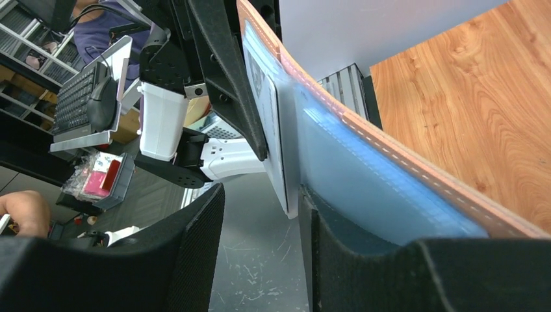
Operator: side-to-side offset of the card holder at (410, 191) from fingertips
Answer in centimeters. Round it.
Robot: right 4
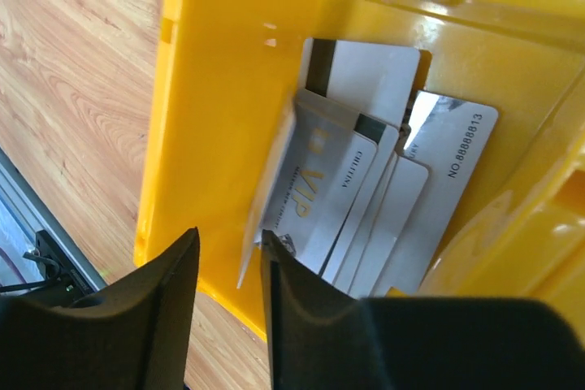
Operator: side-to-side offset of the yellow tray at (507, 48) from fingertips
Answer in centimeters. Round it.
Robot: right 9
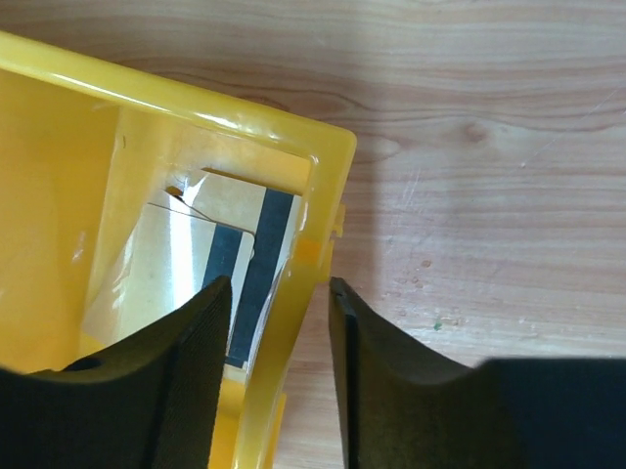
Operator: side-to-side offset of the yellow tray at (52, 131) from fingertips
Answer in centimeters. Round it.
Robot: left 8
